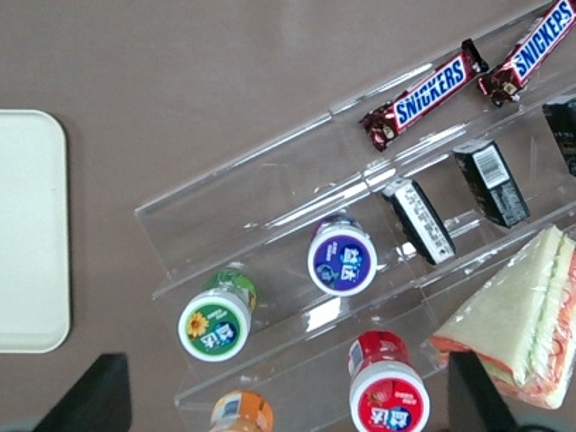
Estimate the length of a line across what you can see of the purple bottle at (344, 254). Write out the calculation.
Real span ~ 5.4 cm
Edges: (308, 254), (376, 254)
Span in the image = 376 - 308 = 68 px
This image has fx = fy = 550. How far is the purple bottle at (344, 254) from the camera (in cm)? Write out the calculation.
Distance from the camera = focal length * real span / span in the image = 550 * 5.4 / 68 = 43.7 cm
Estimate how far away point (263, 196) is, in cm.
59.5
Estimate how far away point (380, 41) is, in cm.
58.5
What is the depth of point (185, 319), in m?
0.43
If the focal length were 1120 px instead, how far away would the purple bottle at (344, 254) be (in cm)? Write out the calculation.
Distance from the camera = focal length * real span / span in the image = 1120 * 5.4 / 68 = 88.9 cm
